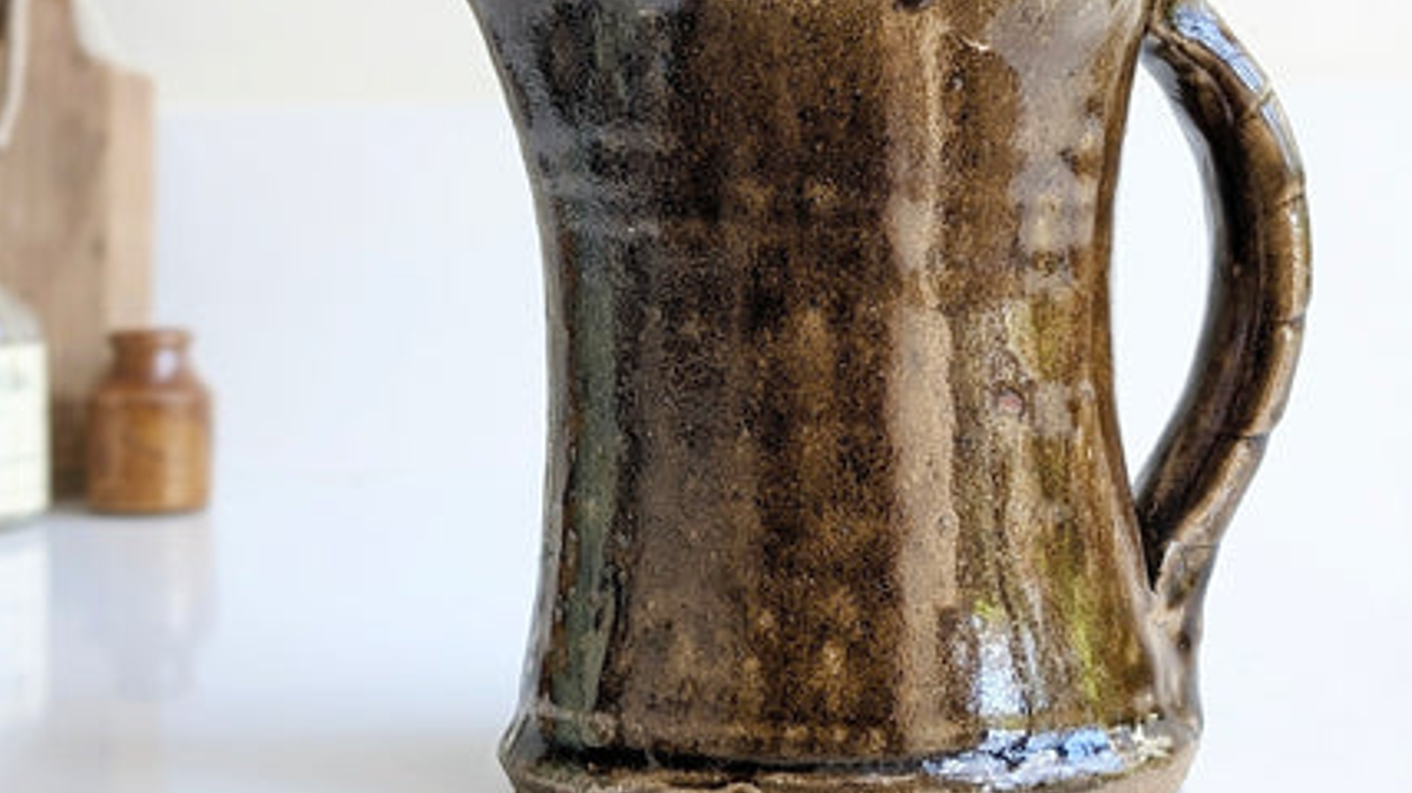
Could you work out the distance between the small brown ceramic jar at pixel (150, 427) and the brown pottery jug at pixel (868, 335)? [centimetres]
Best guess: 47.8 centimetres.

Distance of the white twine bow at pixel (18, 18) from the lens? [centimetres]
Roughly 120.1 centimetres.

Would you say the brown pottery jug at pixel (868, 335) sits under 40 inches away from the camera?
yes

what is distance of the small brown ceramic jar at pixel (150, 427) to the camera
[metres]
Estimated at 1.140 metres.

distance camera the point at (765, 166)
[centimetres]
Roughly 69.5 centimetres from the viewpoint.

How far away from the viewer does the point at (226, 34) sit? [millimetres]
Around 1222 millimetres.

